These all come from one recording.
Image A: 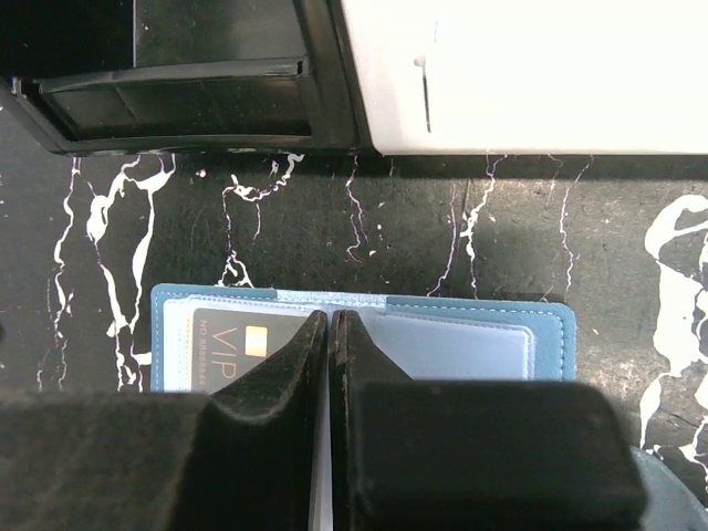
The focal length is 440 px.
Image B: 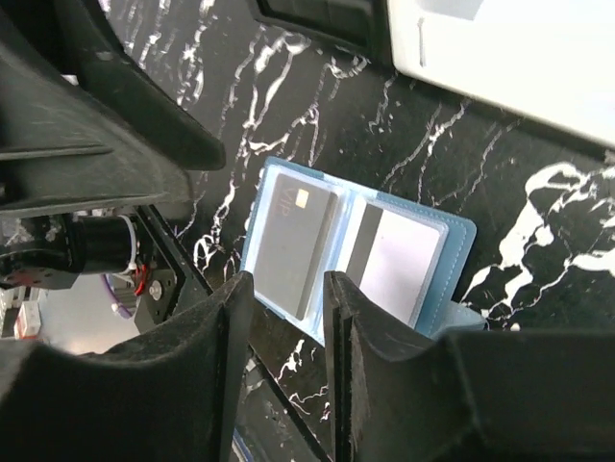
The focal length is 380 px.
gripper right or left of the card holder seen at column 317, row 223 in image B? left
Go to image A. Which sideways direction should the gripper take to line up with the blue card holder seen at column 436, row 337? right
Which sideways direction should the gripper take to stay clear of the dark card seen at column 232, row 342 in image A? right
